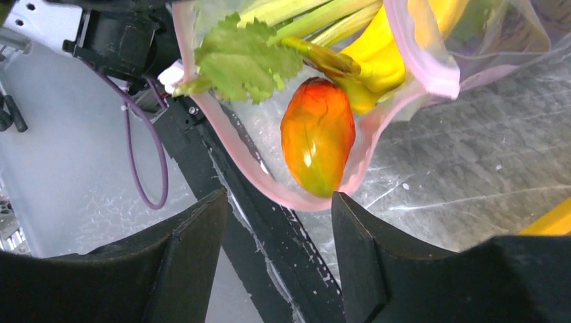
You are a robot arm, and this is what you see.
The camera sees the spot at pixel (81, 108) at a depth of 50.7 cm.
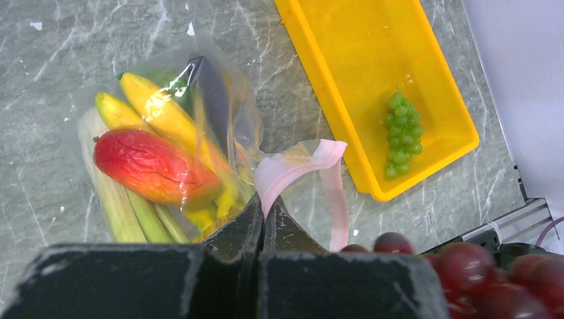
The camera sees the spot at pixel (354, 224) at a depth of 45.0 cm.
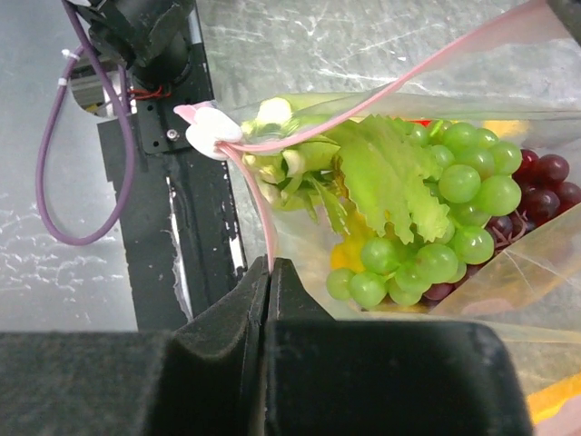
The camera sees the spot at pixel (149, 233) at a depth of 40.2 cm.
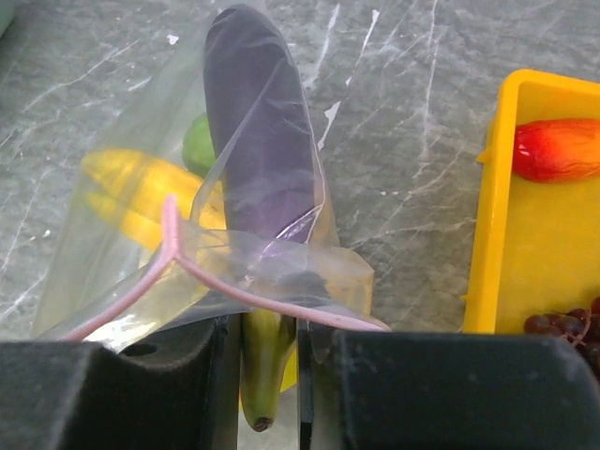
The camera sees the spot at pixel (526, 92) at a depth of 33.4 cm.
